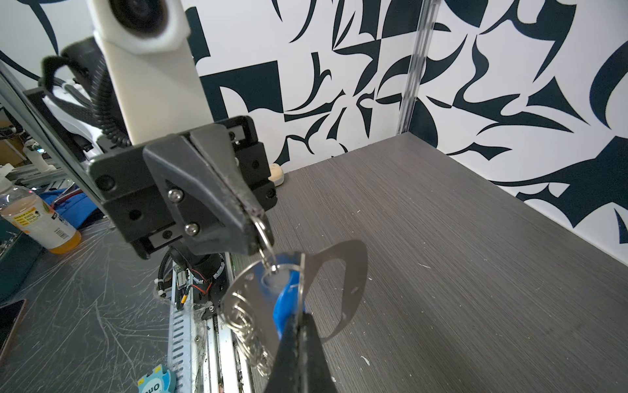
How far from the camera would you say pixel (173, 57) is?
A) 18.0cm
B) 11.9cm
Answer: B)
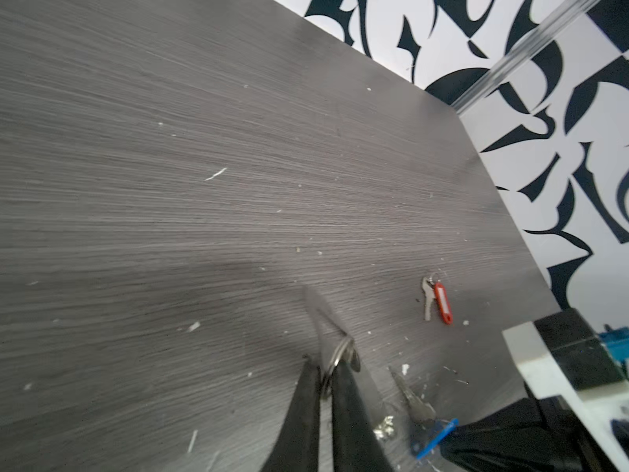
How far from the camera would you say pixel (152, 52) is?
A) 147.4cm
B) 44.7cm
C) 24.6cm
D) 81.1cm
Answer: C)
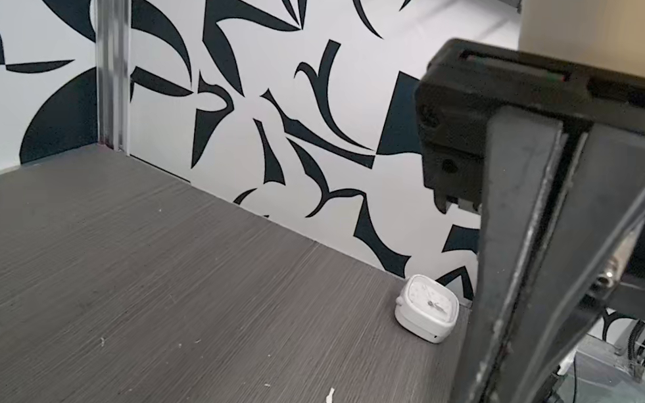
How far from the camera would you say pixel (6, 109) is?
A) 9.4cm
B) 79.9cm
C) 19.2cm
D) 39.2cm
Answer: B)
